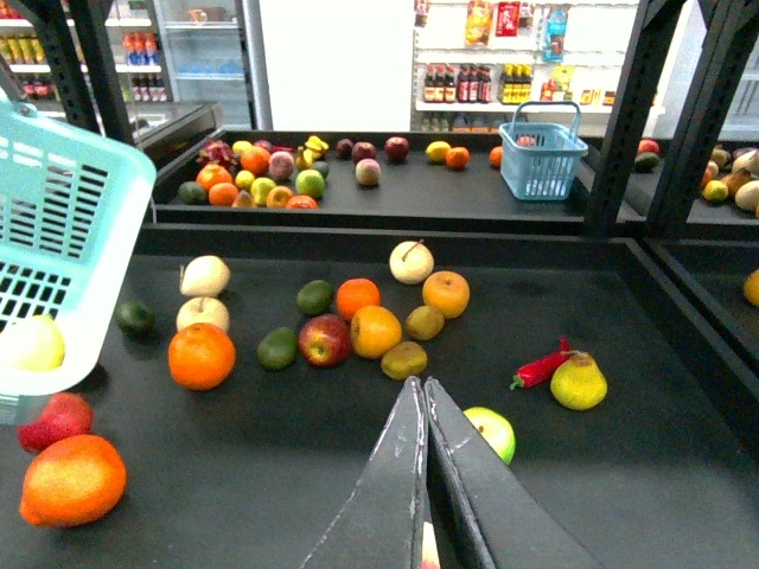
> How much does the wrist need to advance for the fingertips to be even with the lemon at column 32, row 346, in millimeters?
256 millimeters
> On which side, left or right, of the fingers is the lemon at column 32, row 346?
left
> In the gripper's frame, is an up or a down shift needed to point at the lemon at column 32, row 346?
down
